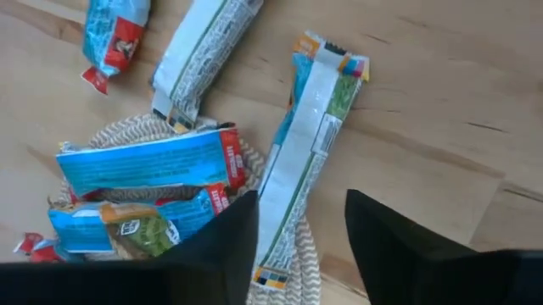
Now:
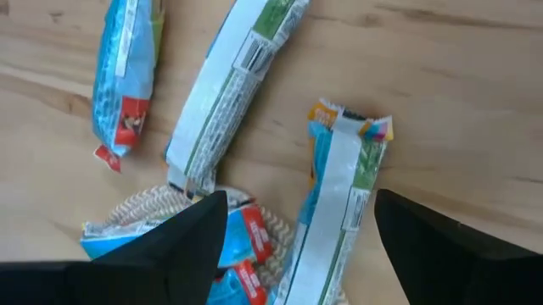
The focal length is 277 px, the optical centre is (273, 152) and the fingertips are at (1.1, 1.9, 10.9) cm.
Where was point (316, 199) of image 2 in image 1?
[291, 120]
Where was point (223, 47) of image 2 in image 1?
out of view
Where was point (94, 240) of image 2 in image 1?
[71, 154]
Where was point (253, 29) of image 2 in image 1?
out of view
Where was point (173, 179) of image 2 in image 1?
[157, 105]
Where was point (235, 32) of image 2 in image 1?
out of view
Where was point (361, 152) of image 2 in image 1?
[338, 84]
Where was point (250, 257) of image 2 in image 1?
[224, 182]
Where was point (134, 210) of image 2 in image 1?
[115, 136]
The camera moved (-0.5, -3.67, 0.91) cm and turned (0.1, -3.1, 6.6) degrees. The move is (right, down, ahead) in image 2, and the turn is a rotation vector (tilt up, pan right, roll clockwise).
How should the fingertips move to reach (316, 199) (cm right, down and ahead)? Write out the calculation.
In image 1: (291, 120)
Lens distortion: small
Corrected for the turn = (291, 120) rotated by (-0.1, 3.1, -6.6) degrees = (302, 118)
Disparity in y = 118 - 199 = -81 px
Pixels from centre = 118 - 152 = -34 px
Depth = (focal length * move down - pixels from centre * move ahead) / disparity = (277 * (-3.67) - (-34) * 0.91) / (-81) = (-1016.59 - (-30.94)) / (-81) = -985.65 / (-81) = 12.2 cm
Right of the camera = (x - centre x) * depth / focal length = (316 - 273) * 12.2 / 277 = 1.9 cm
Down from the camera = (y - centre y) * depth / focal length = (199 - 152) * 12.2 / 277 = 2.1 cm
Offset = (right, down, depth) - fingertips = (1.9, 2.1, 12.2) - (1.1, 1.9, 10.9) = (0.8, 0.2, 1.3) cm
Would the fingertips close on that exact spot? maybe
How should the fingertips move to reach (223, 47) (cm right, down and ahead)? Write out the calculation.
In image 1: out of view, so can't triangulate
Depth by eye: about 13.2 cm
Right of the camera = (x - centre x) * depth / focal length = (223 - 273) * 13.2 / 277 = -2.4 cm
Down from the camera = (y - centre y) * depth / focal length = (47 - 152) * 13.2 / 277 = -5.0 cm
Offset = (right, down, depth) - fingertips = (-2.4, -5.0, 13.2) - (1.1, 1.9, 10.9) = (-3.5, -6.9, 2.3) cm
Would the fingertips close on that exact spot? no
